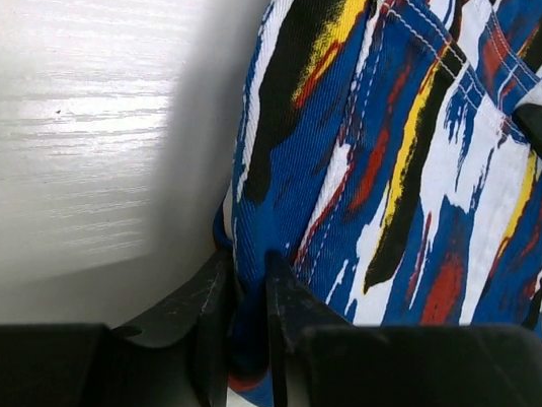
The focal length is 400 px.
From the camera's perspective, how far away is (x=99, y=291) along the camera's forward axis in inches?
4.76

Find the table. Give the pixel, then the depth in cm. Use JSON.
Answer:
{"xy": [61, 117], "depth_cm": 10.8}

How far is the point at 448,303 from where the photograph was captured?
0.207 metres

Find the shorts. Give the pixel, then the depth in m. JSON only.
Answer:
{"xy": [396, 148], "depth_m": 0.164}

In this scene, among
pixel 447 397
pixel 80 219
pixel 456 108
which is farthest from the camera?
pixel 456 108

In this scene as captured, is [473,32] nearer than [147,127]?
No

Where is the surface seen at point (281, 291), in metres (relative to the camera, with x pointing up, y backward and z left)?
(-0.022, -0.100, -0.003)

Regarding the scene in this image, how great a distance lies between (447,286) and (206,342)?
0.166 metres

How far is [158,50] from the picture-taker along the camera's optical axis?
12.3 centimetres

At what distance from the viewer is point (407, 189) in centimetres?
17.3

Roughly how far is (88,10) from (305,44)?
0.066 meters

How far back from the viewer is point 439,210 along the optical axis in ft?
0.625

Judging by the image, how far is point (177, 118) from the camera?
0.130 metres

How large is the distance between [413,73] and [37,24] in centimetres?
13.4

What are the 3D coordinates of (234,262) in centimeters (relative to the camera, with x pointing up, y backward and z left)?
(-1.9, -12.6, 1.2)

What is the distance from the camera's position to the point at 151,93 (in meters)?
0.124

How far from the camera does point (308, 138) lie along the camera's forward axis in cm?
13.6

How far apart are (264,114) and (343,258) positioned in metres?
0.065
